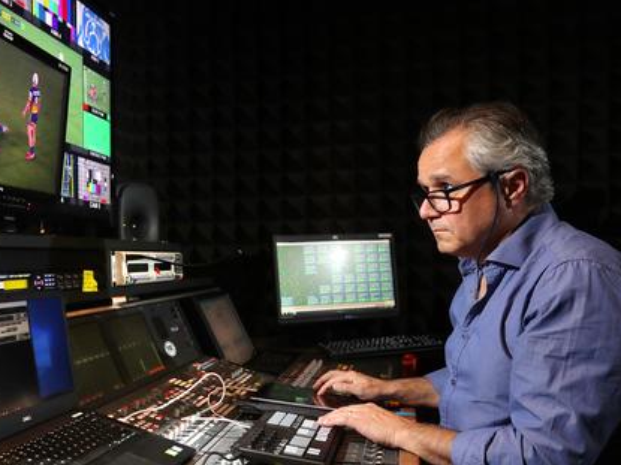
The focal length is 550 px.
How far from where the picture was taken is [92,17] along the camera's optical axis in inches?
92.9

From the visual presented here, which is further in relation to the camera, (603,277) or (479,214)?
(479,214)

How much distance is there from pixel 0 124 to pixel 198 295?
3.41 ft

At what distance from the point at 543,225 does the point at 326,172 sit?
1707 mm

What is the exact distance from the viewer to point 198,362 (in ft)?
5.99

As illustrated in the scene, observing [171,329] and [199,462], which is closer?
[199,462]

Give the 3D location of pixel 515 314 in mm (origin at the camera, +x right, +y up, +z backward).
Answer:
(461, -188, -1319)

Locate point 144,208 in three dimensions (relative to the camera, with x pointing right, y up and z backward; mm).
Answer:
(-702, 101, -2278)

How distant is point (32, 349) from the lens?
1.09 m

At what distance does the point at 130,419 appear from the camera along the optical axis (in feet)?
4.07

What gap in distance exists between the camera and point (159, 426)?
123 centimetres

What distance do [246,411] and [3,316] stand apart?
64 centimetres

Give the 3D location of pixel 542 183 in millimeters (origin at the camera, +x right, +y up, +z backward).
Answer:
(575, 123, -1465)

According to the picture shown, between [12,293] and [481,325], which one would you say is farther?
[481,325]

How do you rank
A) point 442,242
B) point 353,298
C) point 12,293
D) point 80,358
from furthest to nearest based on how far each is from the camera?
point 353,298 → point 442,242 → point 80,358 → point 12,293

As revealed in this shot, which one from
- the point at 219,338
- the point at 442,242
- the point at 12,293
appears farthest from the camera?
the point at 219,338

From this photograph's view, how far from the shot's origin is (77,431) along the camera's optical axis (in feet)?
3.46

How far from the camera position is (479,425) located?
1384mm

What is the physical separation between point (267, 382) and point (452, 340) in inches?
22.7

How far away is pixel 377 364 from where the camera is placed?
2.32 meters

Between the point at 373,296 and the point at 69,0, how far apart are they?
6.27 feet

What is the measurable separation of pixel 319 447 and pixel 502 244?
685 mm

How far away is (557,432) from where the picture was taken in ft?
3.67
